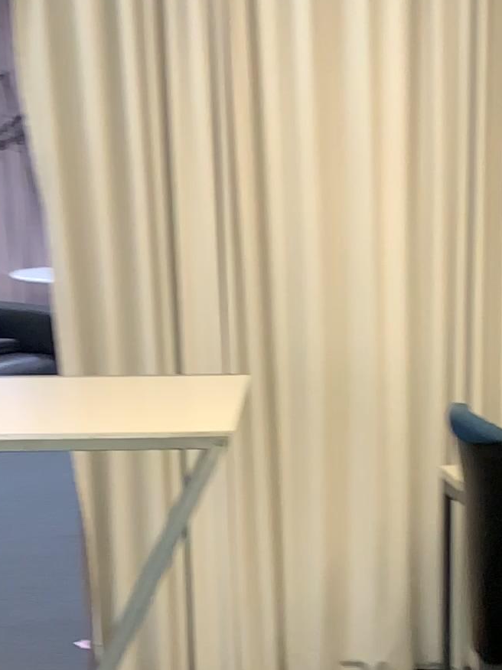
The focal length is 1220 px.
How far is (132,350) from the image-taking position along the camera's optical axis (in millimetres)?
3420

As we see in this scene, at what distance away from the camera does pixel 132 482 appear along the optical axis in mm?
3503

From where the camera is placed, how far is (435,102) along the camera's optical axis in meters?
3.36

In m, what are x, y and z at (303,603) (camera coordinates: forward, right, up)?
(3.56, 0.15, -0.79)

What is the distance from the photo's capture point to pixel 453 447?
100 inches

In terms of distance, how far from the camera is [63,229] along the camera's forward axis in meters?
3.36

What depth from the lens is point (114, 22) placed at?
320 centimetres

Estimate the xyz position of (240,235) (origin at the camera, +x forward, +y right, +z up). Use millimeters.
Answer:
(3361, -26, 268)

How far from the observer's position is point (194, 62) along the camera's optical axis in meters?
3.25

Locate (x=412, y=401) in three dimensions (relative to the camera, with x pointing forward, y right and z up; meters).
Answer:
(3.49, 0.47, -0.19)

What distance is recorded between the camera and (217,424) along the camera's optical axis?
7.42 ft

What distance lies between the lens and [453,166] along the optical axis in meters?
3.39
